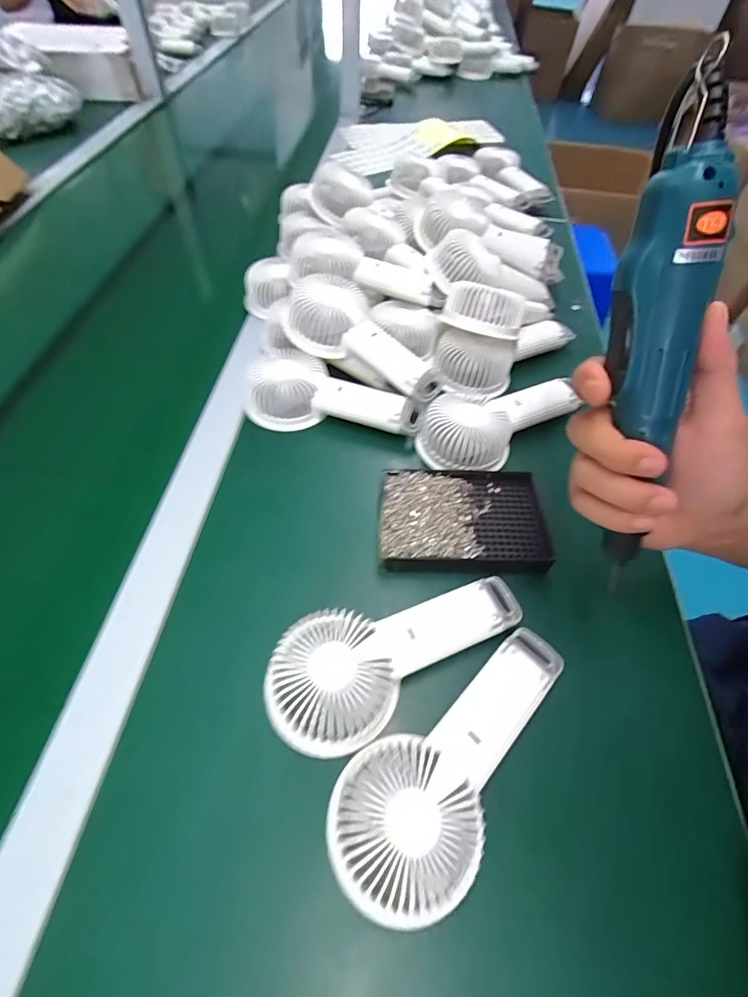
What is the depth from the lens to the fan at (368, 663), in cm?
30.5
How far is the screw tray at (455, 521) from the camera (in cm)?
37.8
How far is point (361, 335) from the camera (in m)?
0.440
